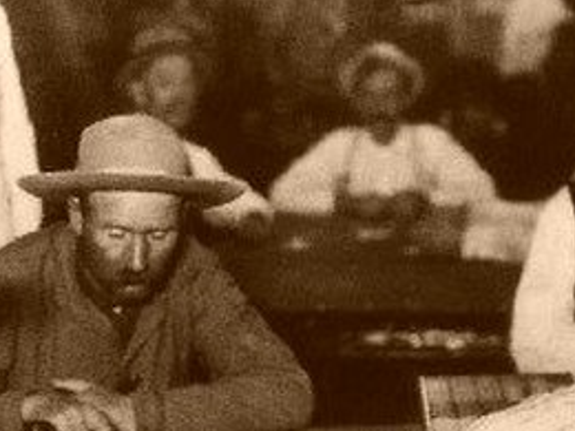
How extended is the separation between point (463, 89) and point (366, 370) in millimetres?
1021

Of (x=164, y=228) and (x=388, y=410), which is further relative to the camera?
(x=388, y=410)

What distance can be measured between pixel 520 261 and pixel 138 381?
6.41ft

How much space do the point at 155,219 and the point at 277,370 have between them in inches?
14.2

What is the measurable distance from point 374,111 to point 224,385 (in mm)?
2223

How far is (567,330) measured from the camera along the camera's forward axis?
4094 mm

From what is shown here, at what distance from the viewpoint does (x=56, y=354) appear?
3.42 metres

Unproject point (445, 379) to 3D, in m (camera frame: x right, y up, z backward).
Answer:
(0.30, -0.31, -3.35)

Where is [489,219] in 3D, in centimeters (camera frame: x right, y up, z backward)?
(59, -1, -528)

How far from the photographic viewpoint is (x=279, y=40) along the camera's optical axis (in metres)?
5.27

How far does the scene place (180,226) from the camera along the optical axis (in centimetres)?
340

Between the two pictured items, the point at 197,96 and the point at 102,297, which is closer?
the point at 102,297

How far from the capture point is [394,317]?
4.69 metres

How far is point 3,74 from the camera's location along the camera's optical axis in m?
4.82

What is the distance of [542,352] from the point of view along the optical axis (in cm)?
408

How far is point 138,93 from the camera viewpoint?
530 cm

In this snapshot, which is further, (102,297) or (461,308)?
(461,308)

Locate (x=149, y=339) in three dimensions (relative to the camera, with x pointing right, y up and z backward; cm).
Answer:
(-27, -24, -347)

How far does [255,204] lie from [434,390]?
2.04 m

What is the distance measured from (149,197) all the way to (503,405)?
2.50 feet

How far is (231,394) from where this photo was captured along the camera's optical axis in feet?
10.4
